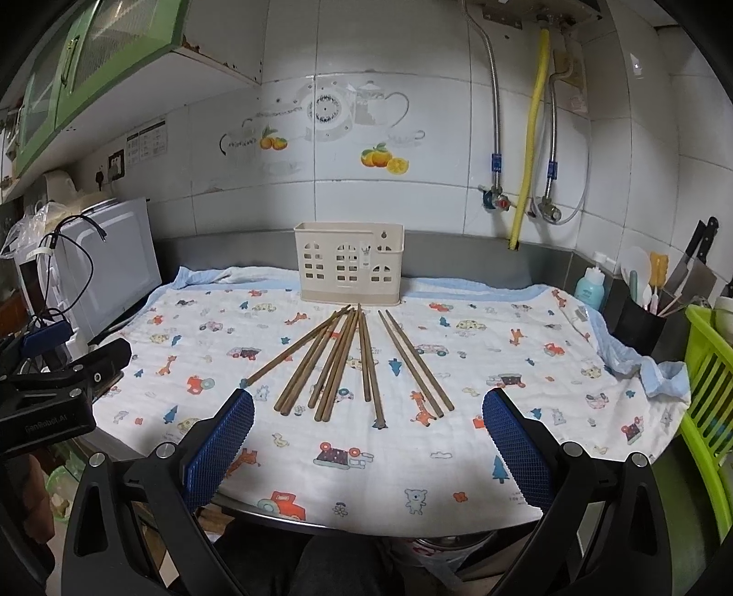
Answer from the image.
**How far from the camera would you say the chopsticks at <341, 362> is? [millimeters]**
381 mm.

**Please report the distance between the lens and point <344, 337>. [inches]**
17.1 in.

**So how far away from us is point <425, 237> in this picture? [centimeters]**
58.4 cm.

